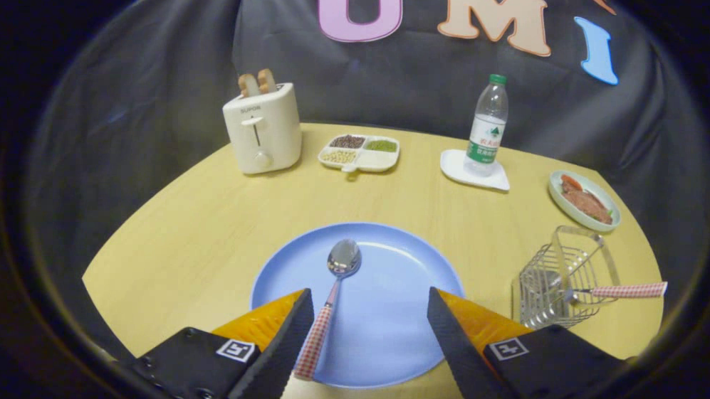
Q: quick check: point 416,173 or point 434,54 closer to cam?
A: point 416,173
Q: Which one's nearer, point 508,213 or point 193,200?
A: point 508,213
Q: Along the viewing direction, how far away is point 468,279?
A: approximately 23.2 cm
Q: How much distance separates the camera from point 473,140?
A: approximately 38.4 cm
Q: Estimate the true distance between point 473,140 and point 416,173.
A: approximately 13.5 cm
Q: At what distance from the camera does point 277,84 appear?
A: approximately 49.1 cm
